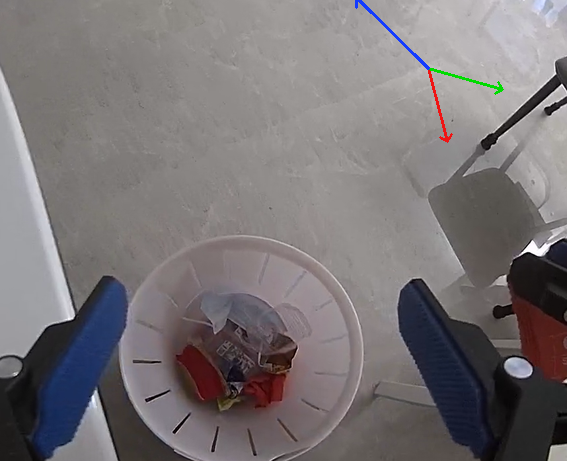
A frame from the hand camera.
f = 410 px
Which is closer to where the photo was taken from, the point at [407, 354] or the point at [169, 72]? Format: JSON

{"estimate": "point at [407, 354]"}

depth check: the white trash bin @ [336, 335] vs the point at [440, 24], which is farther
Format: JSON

{"estimate": "point at [440, 24]"}

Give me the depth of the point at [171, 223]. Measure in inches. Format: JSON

{"estimate_in": 38.6}

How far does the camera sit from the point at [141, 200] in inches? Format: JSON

{"estimate_in": 38.9}

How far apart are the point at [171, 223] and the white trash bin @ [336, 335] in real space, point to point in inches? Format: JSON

{"estimate_in": 24.8}

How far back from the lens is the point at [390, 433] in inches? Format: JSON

{"estimate_in": 35.0}

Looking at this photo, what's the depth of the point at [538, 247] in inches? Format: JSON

{"estimate_in": 44.1}

